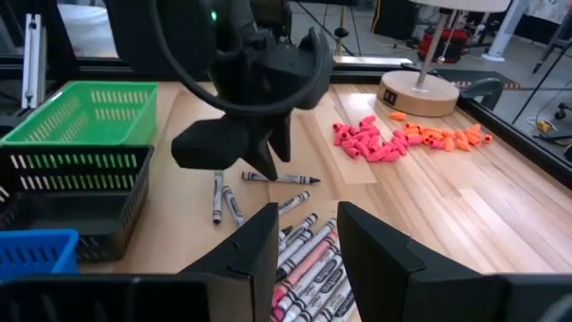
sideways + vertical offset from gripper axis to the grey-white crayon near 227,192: It's 7.2 cm left and 8.6 cm down.
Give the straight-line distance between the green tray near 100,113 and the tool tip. It's 40.8 cm.
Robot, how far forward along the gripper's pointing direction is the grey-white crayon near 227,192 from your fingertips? 18.8 cm in the pointing direction.
